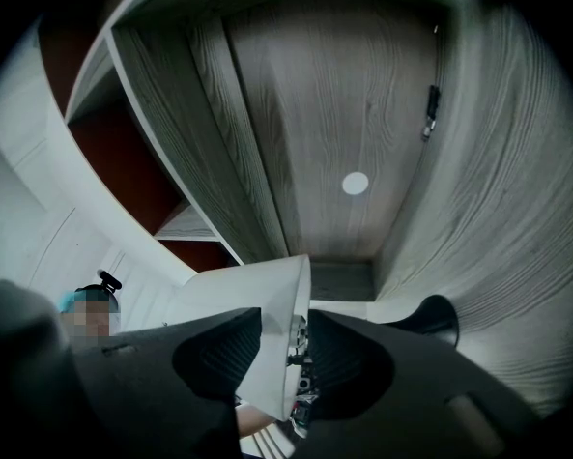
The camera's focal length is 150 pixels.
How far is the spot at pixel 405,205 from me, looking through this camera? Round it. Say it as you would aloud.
ten inches
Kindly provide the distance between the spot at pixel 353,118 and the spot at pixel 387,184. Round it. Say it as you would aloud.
five inches
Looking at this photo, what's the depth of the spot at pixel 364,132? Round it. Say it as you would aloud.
seven inches
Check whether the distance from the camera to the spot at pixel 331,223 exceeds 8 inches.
yes
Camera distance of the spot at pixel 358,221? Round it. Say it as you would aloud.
thirteen inches
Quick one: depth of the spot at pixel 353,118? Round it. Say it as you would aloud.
seven inches
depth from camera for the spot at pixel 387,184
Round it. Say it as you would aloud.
nine inches
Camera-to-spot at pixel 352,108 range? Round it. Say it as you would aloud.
six inches
